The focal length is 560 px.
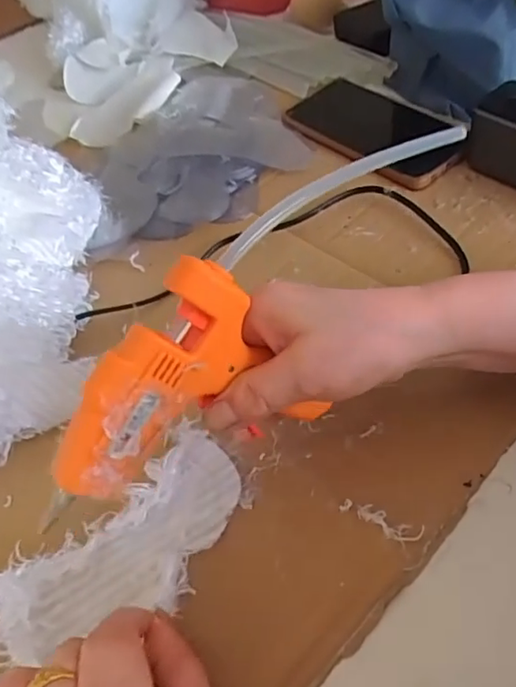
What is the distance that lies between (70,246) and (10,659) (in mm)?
275

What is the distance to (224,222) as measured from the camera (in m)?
0.468

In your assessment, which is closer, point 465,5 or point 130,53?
point 465,5

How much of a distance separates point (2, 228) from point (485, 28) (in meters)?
0.384

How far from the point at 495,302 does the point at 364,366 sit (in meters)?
0.074

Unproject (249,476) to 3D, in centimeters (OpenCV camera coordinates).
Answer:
(0.0, 7.7, 31.6)

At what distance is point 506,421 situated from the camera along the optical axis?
1.001 ft

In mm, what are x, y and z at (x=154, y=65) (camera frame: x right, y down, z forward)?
(-96, -284, 647)

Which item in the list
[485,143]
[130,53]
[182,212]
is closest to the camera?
[485,143]

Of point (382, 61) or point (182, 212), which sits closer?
point (182, 212)

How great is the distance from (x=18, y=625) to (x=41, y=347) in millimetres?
166

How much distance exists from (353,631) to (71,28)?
66.0 centimetres

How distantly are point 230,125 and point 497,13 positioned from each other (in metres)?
0.239

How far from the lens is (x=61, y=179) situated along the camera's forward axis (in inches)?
17.43

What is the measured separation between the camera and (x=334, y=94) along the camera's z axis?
0.544 m

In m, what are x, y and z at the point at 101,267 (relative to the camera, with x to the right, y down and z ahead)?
(-0.110, -0.053, 0.462)

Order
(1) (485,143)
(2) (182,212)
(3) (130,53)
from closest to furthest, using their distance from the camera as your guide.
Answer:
(1) (485,143) → (2) (182,212) → (3) (130,53)

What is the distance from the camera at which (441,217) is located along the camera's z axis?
42.1 centimetres

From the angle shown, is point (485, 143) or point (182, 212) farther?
point (182, 212)

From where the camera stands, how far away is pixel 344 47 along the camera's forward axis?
595mm

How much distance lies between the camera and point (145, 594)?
0.284 m

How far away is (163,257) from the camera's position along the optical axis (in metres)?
0.462

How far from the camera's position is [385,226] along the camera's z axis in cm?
42.8
